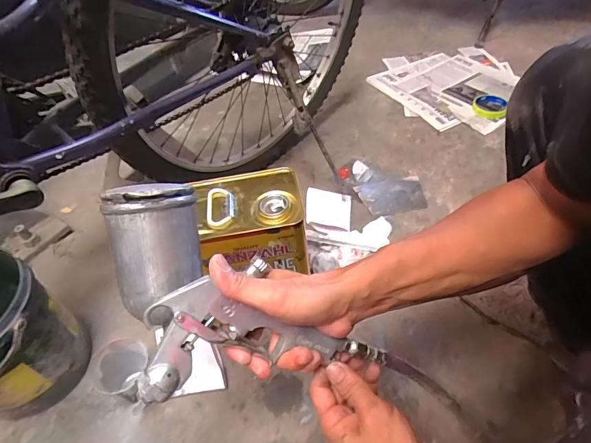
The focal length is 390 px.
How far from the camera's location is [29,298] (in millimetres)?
501

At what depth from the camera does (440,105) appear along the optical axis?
1035mm

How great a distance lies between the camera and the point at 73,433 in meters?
0.559

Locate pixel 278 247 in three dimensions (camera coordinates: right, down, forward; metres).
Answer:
(-0.022, 0.033, 0.499)

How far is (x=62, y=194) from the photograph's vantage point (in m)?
0.916

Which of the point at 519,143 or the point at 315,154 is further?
the point at 315,154

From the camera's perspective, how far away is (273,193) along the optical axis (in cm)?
50.9

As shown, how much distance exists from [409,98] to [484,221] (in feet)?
2.664

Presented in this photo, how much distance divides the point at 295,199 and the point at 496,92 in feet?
2.723

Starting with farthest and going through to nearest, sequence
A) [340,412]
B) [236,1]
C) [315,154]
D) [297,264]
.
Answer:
[315,154]
[236,1]
[297,264]
[340,412]

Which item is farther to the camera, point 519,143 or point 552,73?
point 519,143

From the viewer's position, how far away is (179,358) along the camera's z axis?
309mm

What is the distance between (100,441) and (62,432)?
59mm

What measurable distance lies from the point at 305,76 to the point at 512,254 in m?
0.955

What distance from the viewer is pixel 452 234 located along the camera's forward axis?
0.347 meters

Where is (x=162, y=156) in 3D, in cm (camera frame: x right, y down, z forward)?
(-23.5, -11.5, 68.6)

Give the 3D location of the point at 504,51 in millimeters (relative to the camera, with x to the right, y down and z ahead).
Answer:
(660, -535, 1226)

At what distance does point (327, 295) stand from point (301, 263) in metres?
0.218

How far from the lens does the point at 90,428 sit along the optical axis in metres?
0.562

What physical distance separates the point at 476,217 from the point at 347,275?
0.130 metres

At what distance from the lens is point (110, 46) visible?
1.731 ft

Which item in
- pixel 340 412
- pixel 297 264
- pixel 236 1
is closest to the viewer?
pixel 340 412

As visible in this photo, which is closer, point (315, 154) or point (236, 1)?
point (236, 1)
